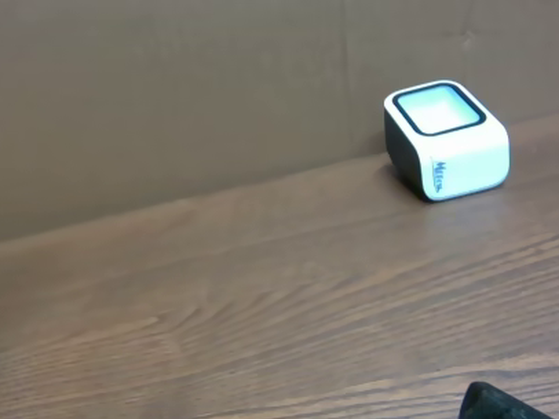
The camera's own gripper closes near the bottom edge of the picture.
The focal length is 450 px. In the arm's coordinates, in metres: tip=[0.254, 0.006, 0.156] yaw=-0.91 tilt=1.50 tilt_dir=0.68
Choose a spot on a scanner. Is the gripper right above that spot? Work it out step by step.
Scanner: at (446, 141)
Going straight down, the gripper lands: below the image
Offset right in the image ~ 0.212 m
Offset up in the image ~ 0.370 m
Image right, in the arm's axes = (cos(yaw), sin(yaw)) = (cos(-0.91), sin(-0.91)) = (0.614, -0.790)
Image up, in the arm's axes = (-sin(yaw), cos(yaw)) = (0.790, 0.614)
Move = offset right * image right + offset up * image up = 0.212 * (0.614, -0.790) + 0.370 * (0.790, 0.614) = (0.422, 0.060) m
New position = tip + move = (0.254, 0.006) + (0.422, 0.060) = (0.676, 0.066) m
Length of the move = sqrt(0.422**2 + 0.060**2) = 0.426 m
Lined up (within 0.02 m)? 0.426 >= 0.02, so no
